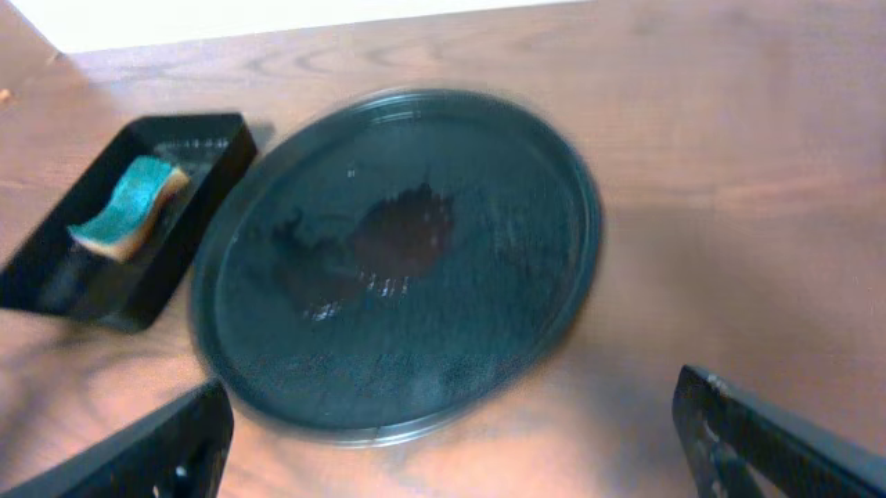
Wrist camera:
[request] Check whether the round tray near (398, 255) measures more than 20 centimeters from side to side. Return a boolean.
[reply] True
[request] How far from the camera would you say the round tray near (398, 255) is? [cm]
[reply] 38.7 centimeters.
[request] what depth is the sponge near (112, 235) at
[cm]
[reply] 45.4 centimeters.
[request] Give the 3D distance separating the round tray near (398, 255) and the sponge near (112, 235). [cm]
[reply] 30.6 centimeters.
